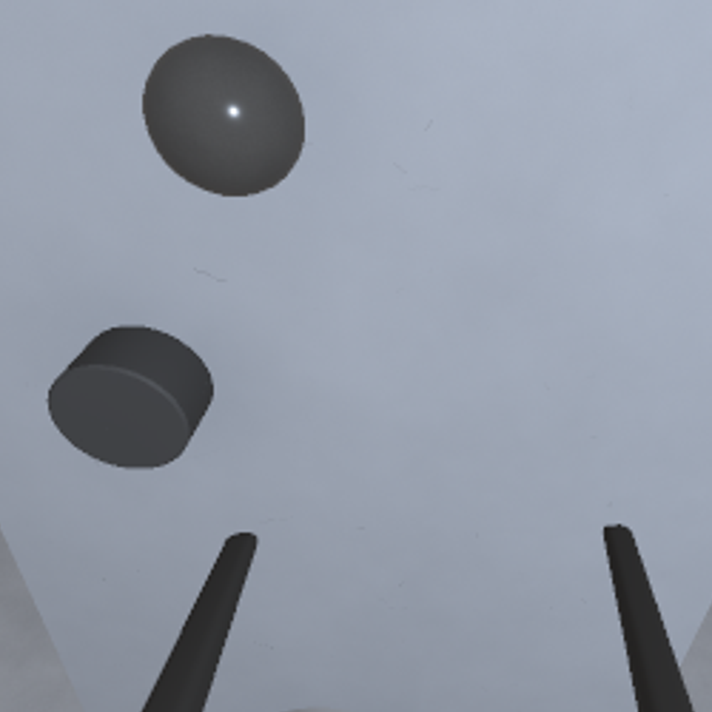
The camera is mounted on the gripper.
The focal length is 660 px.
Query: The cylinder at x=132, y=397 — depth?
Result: 9.6 inches
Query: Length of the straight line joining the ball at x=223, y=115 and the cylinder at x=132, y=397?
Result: 4.3 inches
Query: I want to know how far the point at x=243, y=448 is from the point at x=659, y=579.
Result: 8.0 inches
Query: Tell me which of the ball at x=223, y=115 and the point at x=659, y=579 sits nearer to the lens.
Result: The ball at x=223, y=115
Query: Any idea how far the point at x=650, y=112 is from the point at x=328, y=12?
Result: 3.7 inches
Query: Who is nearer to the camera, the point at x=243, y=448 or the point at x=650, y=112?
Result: The point at x=650, y=112
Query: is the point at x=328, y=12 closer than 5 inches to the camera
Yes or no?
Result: No
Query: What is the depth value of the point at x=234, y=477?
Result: 11.7 inches
